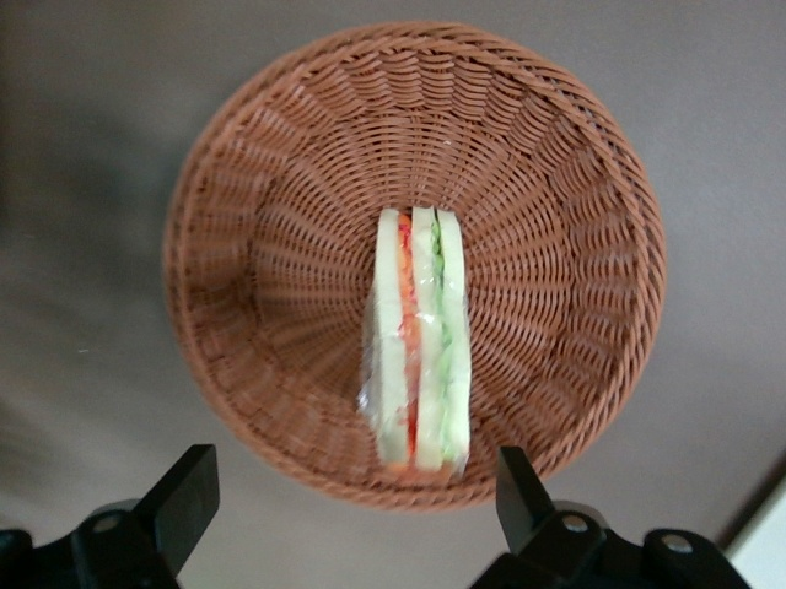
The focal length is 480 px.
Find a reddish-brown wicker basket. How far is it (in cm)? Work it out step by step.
Pixel: (579, 209)
Endpoints: (184, 354), (647, 176)
Apparent size = √((647 - 184)² + (354 - 176)²) = 496 px
Real size ≈ 29.1 cm
Distance from the camera = focal length · real size / apparent size = 480 · 29.1 / 496 = 28.2 cm
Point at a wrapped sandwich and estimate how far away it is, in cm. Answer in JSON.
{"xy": [419, 338], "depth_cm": 25.2}
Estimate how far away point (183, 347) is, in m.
0.30
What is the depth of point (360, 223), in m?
0.31
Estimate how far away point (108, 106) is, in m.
0.32
